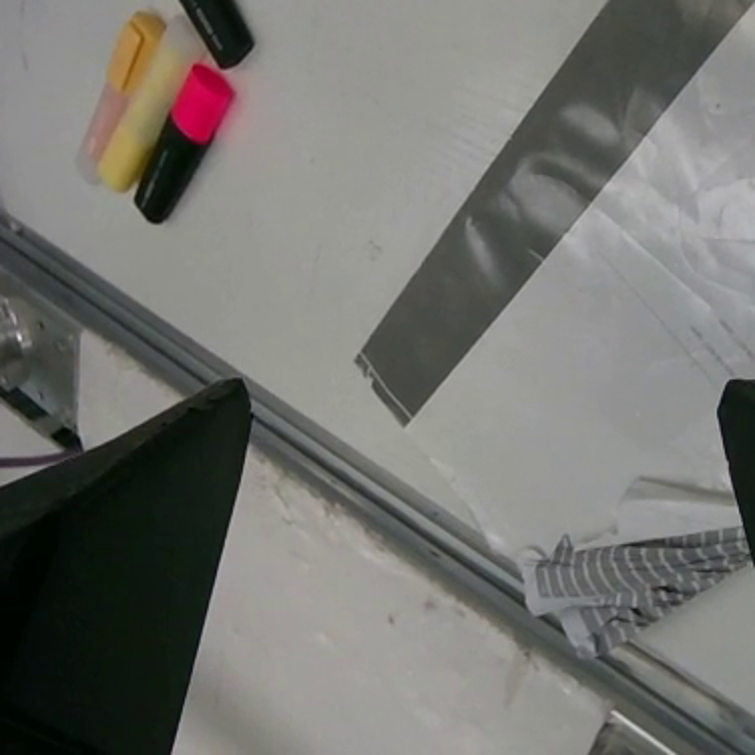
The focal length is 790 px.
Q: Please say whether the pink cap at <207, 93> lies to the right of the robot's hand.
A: no
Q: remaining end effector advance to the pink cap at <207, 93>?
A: 25.5 centimeters
